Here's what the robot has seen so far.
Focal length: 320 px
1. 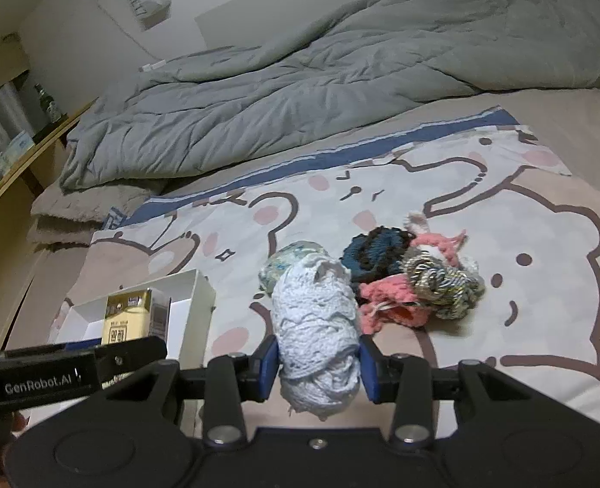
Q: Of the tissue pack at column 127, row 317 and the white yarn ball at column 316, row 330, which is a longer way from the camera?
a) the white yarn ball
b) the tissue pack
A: b
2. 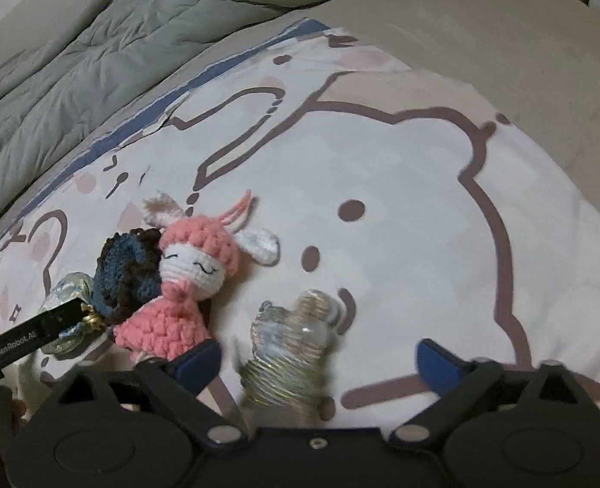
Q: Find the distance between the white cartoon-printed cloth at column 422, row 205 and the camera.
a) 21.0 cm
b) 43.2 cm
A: a
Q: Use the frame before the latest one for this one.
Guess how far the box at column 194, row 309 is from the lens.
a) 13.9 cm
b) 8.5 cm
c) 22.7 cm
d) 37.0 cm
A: d
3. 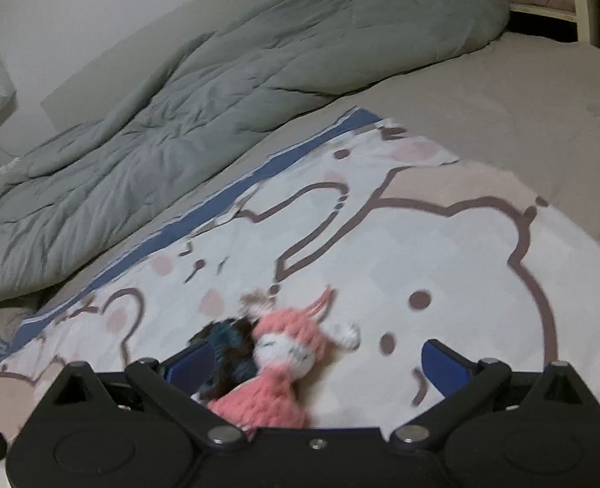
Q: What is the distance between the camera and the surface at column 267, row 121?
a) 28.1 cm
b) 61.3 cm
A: b
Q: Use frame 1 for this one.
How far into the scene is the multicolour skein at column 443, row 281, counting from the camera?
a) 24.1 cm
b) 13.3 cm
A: a
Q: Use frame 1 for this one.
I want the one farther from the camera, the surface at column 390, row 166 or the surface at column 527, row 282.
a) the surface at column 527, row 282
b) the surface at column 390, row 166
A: b
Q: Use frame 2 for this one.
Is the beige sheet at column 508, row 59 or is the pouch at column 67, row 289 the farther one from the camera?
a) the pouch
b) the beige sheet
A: b
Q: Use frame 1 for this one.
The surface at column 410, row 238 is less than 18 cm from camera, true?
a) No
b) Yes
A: a
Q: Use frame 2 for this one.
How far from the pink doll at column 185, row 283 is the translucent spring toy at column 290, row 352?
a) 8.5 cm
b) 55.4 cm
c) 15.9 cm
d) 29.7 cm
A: a
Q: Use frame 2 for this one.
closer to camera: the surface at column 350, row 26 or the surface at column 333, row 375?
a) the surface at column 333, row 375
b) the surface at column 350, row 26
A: a
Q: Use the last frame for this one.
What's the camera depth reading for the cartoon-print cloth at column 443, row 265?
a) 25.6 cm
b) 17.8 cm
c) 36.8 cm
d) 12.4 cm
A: a
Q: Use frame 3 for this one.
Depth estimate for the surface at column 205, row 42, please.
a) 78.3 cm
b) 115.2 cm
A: a
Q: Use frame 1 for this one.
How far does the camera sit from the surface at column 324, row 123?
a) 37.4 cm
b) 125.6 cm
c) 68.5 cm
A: c
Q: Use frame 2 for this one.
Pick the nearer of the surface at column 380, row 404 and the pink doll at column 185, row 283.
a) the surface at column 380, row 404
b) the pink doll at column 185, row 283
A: a
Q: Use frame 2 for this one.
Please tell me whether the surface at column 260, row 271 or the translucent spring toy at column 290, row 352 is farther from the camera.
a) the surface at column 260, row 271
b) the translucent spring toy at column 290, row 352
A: a
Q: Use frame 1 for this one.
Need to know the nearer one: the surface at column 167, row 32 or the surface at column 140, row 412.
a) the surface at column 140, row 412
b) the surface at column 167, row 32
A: a
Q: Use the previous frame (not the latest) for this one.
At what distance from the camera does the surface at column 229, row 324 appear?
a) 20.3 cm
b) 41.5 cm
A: a
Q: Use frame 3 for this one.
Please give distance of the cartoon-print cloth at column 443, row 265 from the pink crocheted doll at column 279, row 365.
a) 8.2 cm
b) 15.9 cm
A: b
